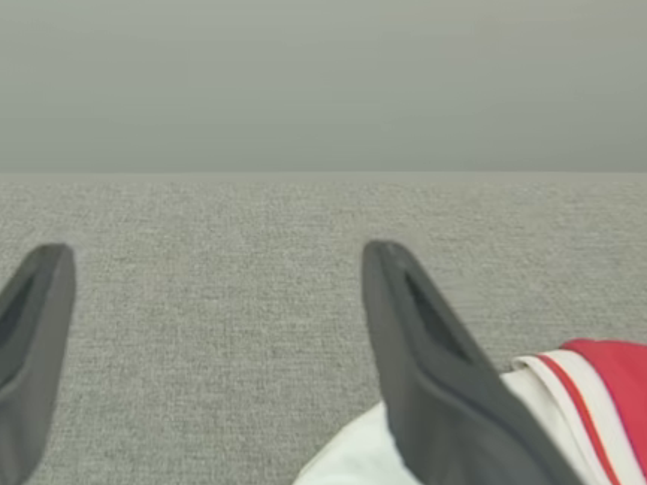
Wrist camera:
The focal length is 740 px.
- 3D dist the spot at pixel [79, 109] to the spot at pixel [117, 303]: 35.9 centimetres.
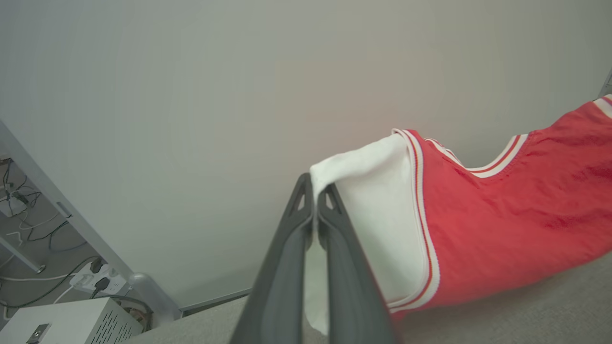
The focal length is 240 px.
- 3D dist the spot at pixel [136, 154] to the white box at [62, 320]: 47.9 centimetres.
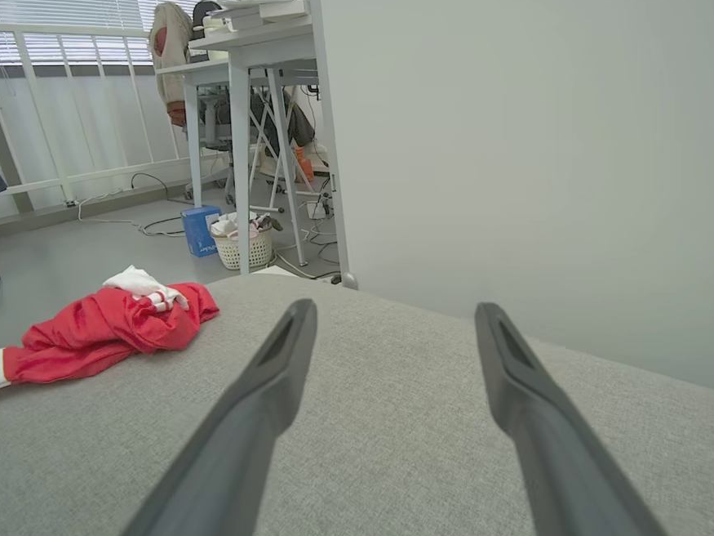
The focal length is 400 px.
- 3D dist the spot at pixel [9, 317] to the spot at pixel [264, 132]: 160.1 centimetres.
